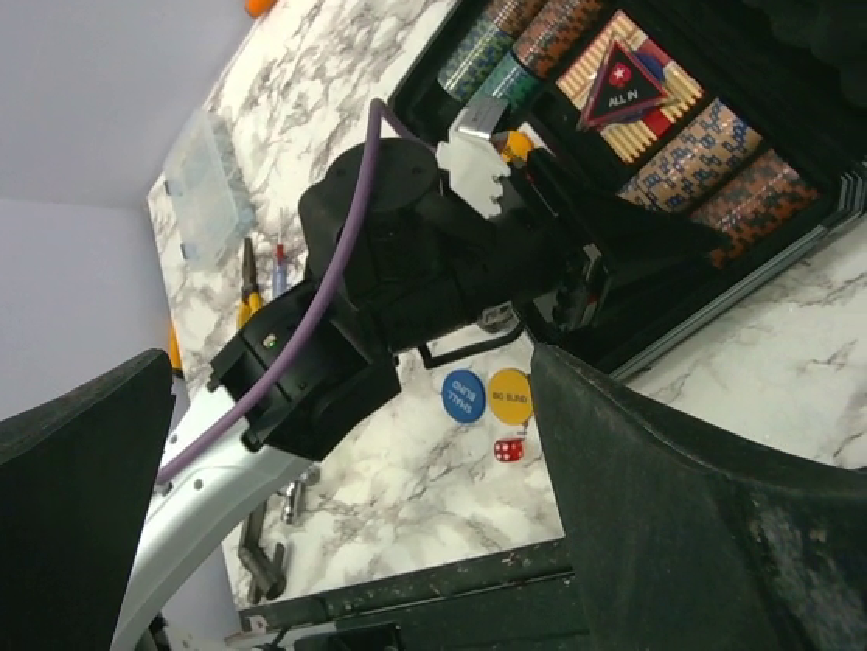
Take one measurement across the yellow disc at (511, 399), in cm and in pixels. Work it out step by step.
Actual size: about 4.8 cm
Edge pixels: (511, 369), (511, 424)
Size in pixels = 424 - 369 = 55 px
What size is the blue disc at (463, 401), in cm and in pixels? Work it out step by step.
Actual size: about 4.8 cm
Edge pixels: (463, 370), (463, 423)
Size in pixels = 423 - 370 = 53 px
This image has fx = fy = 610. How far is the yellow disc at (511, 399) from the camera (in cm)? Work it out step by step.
Distance = focal length * actual size / size in pixels = 610 * 4.8 / 55 = 53.2 cm
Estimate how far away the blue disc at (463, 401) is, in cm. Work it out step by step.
Distance = focal length * actual size / size in pixels = 610 * 4.8 / 53 = 55.2 cm
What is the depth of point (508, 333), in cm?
50.7
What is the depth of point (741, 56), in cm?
33.3
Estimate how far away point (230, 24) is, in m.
0.83
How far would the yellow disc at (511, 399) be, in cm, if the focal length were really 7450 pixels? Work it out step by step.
Distance = focal length * actual size / size in pixels = 7450 * 4.8 / 55 = 650.2 cm
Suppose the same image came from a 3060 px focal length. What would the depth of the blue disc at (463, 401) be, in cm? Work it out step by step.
Distance = focal length * actual size / size in pixels = 3060 * 4.8 / 53 = 277.1 cm
